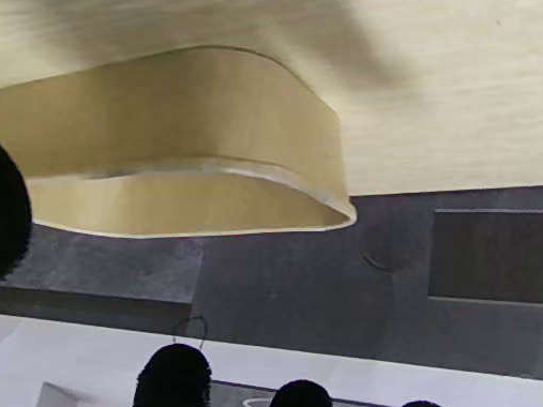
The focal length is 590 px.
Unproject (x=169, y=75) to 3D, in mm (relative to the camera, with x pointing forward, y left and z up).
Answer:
(191, 34, 42)

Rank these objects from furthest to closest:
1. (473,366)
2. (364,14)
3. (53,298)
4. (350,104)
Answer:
(53,298) > (473,366) > (350,104) > (364,14)

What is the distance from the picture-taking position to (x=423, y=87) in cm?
22.3

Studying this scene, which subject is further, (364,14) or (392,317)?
(392,317)

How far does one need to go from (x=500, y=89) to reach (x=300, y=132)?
0.079 m

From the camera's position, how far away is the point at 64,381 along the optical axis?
0.423m

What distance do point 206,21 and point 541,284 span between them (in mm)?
259

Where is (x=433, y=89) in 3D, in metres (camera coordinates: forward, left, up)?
(0.225, -0.059, 0.042)

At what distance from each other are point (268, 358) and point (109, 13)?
0.261 m

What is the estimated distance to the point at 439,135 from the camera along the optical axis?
0.270m

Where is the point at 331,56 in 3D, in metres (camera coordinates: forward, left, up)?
(0.199, -0.019, 0.049)

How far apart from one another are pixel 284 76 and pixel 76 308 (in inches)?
12.33

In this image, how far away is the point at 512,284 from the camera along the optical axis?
1.142 ft

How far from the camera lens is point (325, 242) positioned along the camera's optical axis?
15.46 inches

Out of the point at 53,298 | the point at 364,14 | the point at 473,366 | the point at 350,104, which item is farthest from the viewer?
the point at 53,298

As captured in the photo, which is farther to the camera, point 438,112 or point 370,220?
point 370,220

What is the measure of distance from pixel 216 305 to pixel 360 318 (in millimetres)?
100

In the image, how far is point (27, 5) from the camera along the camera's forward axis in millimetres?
171

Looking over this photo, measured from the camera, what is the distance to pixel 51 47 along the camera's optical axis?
0.195 m

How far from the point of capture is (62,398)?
16.50 inches

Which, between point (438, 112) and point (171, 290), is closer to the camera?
point (438, 112)

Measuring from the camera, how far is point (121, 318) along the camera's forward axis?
0.425 m

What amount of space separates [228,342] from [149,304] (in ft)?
0.233
